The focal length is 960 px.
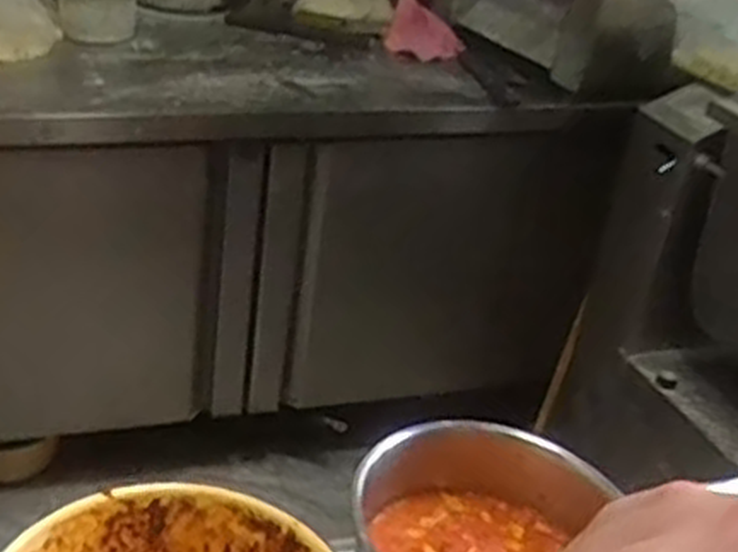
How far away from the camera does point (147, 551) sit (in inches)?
23.09

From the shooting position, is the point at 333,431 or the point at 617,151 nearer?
the point at 617,151

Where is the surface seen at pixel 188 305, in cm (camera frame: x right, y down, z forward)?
(-31.8, 5.2, 168.4)

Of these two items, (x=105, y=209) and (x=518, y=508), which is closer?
(x=518, y=508)

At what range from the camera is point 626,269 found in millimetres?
1693

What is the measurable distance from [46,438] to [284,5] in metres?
1.009

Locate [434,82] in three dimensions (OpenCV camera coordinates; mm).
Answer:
(119, -352, 1766)

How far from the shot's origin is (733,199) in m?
1.427

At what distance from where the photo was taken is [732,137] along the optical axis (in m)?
1.401

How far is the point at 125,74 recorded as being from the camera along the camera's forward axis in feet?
5.276

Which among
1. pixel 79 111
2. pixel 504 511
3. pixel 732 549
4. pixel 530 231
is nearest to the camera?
pixel 732 549

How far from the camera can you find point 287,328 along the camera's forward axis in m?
1.816

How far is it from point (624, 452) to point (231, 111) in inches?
33.96

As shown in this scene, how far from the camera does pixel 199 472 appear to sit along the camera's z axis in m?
1.909

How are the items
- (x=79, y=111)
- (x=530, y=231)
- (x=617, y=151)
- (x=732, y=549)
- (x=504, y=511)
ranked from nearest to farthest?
(x=732, y=549), (x=504, y=511), (x=79, y=111), (x=617, y=151), (x=530, y=231)

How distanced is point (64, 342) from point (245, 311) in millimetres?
325

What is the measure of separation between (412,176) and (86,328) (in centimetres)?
64.9

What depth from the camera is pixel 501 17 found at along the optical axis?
2000mm

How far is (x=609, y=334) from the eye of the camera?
1716 mm

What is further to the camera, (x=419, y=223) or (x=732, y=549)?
(x=419, y=223)

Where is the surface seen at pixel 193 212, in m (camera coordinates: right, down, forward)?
(-0.289, -0.104, 1.571)

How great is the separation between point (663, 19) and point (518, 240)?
0.461m

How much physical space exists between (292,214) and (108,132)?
37.3cm
